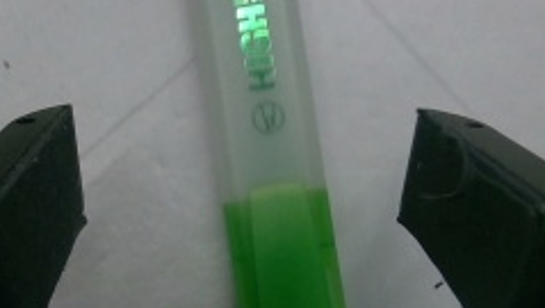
Give the depth of the spot at pixel (183, 176) relative to the camera. No need to be exact. Answer: 12 cm.
the spot at pixel (39, 131) further than 10 cm from cam Answer: No.
Could you figure out which of the spot at pixel (197, 288) and the spot at pixel (521, 272) is farther away? Answer: The spot at pixel (197, 288).
The spot at pixel (484, 30) or the spot at pixel (475, 304), farther from camera? Answer: The spot at pixel (484, 30).
How far is the spot at pixel (1, 270) from me, looking through this camera? No need to be exact. Answer: 7 cm.
